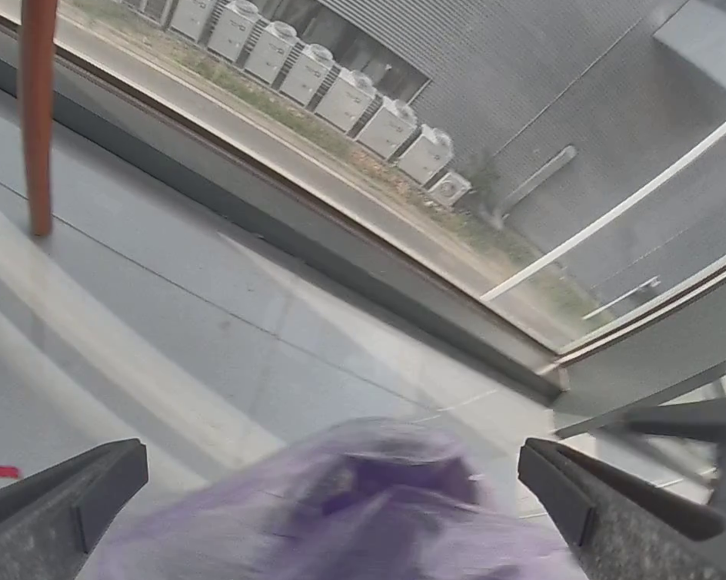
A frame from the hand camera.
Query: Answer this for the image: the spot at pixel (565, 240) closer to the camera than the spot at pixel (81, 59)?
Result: No
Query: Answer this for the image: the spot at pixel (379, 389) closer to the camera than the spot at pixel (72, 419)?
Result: No
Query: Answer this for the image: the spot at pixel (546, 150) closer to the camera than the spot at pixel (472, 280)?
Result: Yes
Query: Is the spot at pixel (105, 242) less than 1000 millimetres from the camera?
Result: Yes
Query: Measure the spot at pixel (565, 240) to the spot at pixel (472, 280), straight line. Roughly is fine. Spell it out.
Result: One hundred seventy-six millimetres
